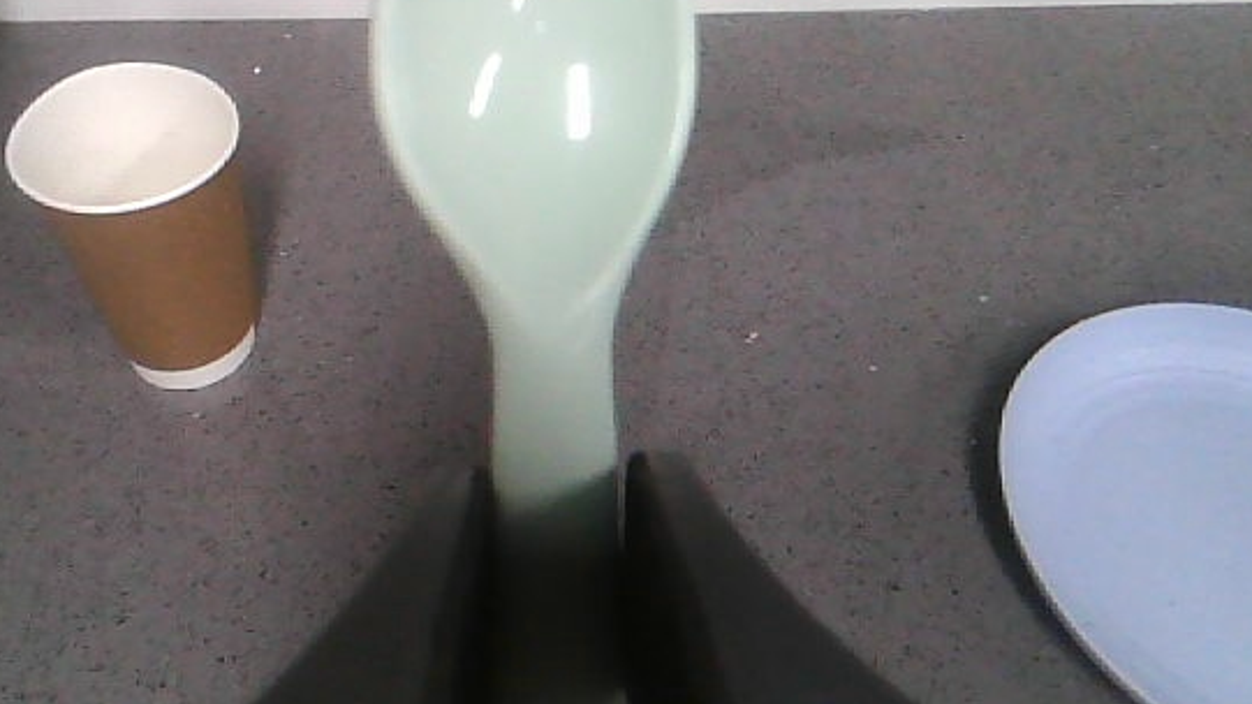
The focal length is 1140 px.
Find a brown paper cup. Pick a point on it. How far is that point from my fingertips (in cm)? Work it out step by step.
Where the fingertips would meet: at (554, 538), depth ≈ 12.0 cm
Brown paper cup: at (126, 149), depth ≈ 49.5 cm
Ahead = object depth − fingertip depth = 49.5 − 12.0 = 37.5 cm
Right of the fingertips ≈ -18.5 cm
Down from the fingertips ≈ -7.5 cm
Total distance = √(ahead² + right² + down²) = √(37.5² + (-18.5)² + (-7.5)²) = 42.5 cm
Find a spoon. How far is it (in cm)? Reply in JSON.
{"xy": [533, 38], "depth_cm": 14.3}
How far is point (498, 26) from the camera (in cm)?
14.3
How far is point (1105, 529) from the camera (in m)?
0.476
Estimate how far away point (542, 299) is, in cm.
13.1
